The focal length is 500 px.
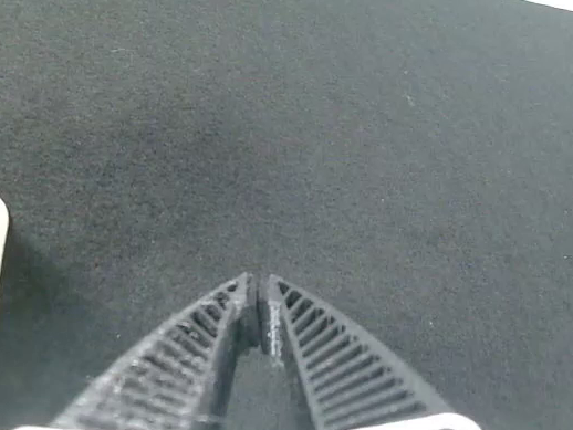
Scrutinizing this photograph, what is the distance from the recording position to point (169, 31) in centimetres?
27.0

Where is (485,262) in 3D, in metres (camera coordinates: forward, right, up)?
(0.225, 0.089, -0.021)

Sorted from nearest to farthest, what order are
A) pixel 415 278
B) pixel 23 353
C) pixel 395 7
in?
pixel 23 353
pixel 415 278
pixel 395 7

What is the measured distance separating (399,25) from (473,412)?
8.96 inches

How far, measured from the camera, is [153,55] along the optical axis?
258 mm

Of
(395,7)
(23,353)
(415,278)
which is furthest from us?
(395,7)

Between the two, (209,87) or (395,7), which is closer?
(209,87)

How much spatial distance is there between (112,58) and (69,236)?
4.06 inches

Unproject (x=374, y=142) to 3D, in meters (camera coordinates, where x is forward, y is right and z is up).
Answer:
(0.254, 0.045, 0.037)

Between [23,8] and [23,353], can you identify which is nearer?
[23,353]

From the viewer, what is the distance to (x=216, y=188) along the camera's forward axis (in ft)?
0.726

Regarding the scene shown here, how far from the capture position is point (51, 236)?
0.642 ft

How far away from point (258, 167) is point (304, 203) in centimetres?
2.8

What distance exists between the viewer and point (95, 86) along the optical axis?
240 mm

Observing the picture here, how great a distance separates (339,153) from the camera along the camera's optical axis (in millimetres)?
245

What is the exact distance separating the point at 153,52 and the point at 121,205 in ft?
0.313

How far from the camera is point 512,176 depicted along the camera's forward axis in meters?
0.258

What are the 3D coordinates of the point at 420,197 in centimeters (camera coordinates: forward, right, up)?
(23.9, 6.4, 0.8)

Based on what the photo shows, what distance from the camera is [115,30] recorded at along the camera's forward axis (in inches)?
10.37

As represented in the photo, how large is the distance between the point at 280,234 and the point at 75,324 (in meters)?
0.085

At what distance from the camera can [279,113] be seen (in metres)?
0.253

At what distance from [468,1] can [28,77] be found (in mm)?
279

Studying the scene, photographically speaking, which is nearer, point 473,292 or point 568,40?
point 473,292
